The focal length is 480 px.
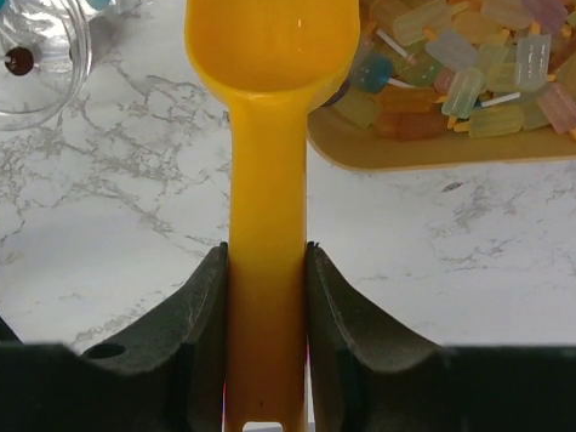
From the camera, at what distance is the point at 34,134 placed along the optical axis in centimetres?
27.8

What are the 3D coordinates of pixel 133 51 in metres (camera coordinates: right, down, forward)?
(-0.083, -0.089, 0.249)

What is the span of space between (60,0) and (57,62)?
35mm

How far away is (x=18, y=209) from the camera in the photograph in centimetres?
31.3

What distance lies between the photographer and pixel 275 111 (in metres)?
0.118

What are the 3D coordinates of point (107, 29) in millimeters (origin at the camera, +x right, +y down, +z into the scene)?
(-95, -98, 240)

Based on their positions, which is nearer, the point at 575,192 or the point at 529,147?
the point at 529,147

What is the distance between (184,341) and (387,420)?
3.7 cm

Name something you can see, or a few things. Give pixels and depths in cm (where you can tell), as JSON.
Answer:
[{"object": "clear tub", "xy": [46, 80]}, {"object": "orange scoop", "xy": [272, 44], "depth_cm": 11.9}]

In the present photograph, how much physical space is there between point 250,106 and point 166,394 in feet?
0.257

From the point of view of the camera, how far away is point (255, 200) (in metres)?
0.122

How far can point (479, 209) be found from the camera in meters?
0.328

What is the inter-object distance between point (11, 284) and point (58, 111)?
166 millimetres

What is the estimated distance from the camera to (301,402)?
0.410ft

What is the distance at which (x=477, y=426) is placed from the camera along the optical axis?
0.032 metres

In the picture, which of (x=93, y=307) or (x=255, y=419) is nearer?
(x=255, y=419)

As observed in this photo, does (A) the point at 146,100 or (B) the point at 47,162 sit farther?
(B) the point at 47,162

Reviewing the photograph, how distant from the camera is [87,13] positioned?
0.235 metres
